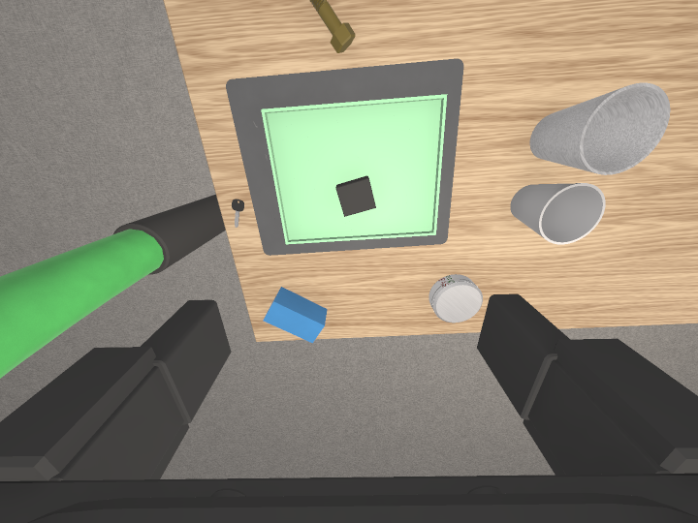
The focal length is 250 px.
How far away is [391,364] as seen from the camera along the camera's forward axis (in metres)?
1.755

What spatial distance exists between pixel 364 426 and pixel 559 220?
2201 millimetres

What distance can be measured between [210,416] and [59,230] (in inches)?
64.00

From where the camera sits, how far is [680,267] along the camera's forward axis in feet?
1.432

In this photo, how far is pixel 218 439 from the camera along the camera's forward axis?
2.118m

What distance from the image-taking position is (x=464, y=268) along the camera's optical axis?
1.442 feet

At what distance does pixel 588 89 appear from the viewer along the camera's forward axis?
33.0 cm

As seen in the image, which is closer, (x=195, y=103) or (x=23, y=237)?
(x=195, y=103)

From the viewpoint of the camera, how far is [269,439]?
2114mm

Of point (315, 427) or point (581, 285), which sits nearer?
point (581, 285)

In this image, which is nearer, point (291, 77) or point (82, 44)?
point (291, 77)

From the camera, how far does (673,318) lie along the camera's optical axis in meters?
0.480

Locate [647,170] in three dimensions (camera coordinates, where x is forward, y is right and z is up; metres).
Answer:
(0.371, 0.445, 0.135)

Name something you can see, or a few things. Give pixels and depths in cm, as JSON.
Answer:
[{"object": "bolt", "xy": [334, 26], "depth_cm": 29.0}, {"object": "tray", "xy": [353, 152], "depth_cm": 36.0}, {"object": "block", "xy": [356, 196], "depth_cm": 35.1}, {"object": "cup", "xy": [561, 212], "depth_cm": 36.3}, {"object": "key", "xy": [237, 209], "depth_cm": 39.6}, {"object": "can", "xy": [455, 298], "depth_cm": 42.4}]

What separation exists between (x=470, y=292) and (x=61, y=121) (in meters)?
1.833

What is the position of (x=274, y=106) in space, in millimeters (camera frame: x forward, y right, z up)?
(340, -101, 213)

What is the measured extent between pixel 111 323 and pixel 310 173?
2.016 m

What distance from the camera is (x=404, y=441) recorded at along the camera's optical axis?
2.114 meters
